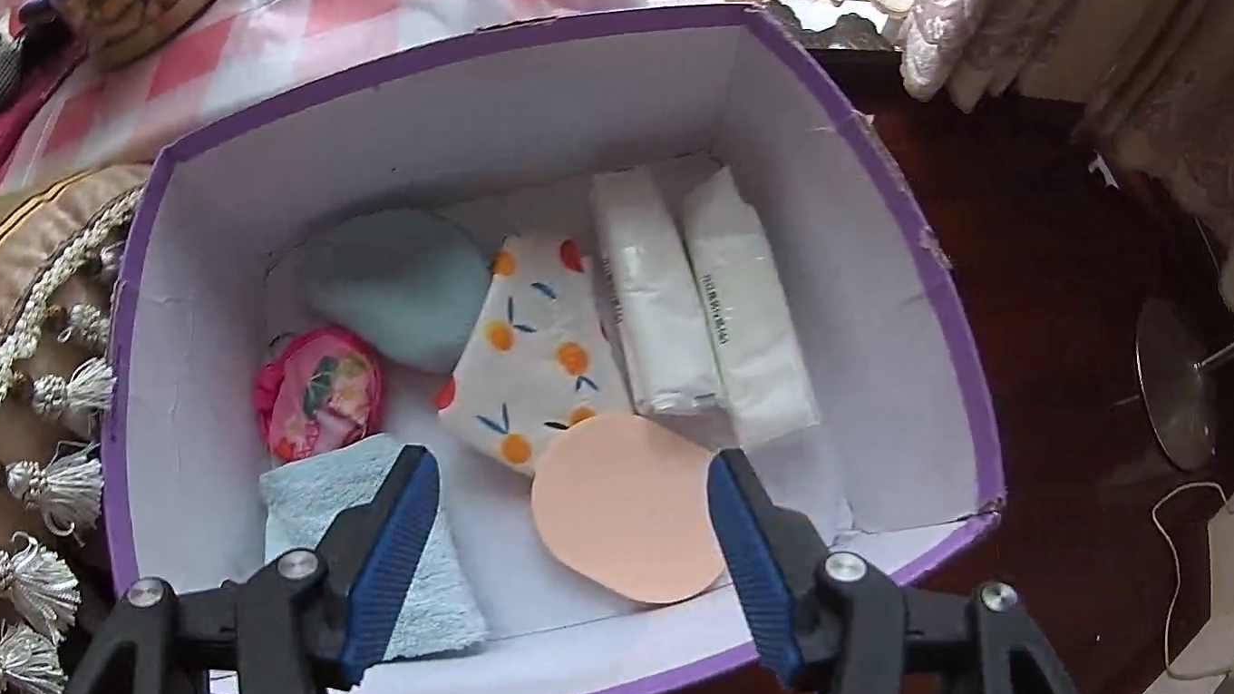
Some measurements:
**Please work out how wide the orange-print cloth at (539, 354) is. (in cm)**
Measured across, the orange-print cloth at (539, 354) comes to 7.8cm.

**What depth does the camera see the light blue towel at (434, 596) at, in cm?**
The camera is separated from the light blue towel at (434, 596) by 20.8cm.

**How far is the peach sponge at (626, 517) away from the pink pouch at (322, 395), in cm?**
The estimated distance from the pink pouch at (322, 395) to the peach sponge at (626, 517) is 15.6cm.

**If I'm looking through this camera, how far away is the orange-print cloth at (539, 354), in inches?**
Relative to the camera, the orange-print cloth at (539, 354) sits at a depth of 10.1in.

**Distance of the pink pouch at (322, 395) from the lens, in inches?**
The pink pouch at (322, 395) lies at roughly 9.9in from the camera.

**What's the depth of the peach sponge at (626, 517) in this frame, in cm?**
The distance between the lens and the peach sponge at (626, 517) is 23.7cm.

